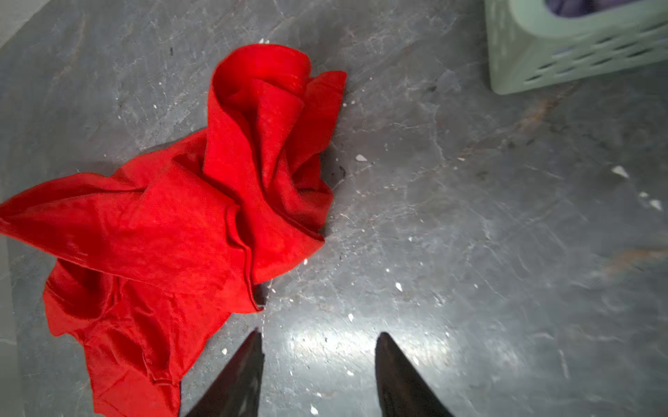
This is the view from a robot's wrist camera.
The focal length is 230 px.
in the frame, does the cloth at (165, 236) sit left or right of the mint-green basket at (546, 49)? left
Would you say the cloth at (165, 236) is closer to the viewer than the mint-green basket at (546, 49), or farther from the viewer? farther
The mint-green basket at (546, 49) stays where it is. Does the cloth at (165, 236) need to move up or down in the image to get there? up
